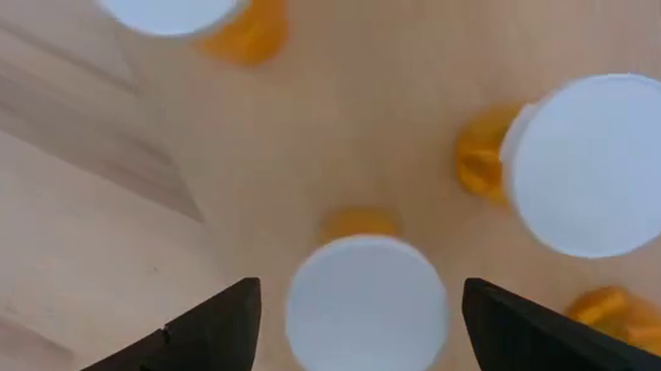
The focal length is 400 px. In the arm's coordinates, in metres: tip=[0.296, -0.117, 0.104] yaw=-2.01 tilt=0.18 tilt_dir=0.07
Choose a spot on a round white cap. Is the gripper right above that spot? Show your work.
Round white cap: at (157, 17)
Going straight down, the gripper lands at: (366, 292)
Gap right in the picture: about -0.052 m
Gap up in the picture: about 0.069 m
Picture right, in the arm's axes = (cos(yaw), sin(yaw)) = (cos(-2.01), sin(-2.01)) = (-0.425, -0.905)
Picture up, in the arm's axes = (-sin(yaw), cos(yaw)) = (0.905, -0.425)
Move = gap right * picture right + gap up * picture up = -0.052 * (-0.425, -0.905) + 0.069 * (0.905, -0.425) = (0.085, 0.018) m
Goal = tip + move = (0.296, -0.117) + (0.085, 0.018) = (0.381, -0.099) m
Distance to move = sqrt(0.085^2 + 0.018^2) = 0.087 m
Lined up (within 0.02 m)? 0.087 >= 0.02, so no
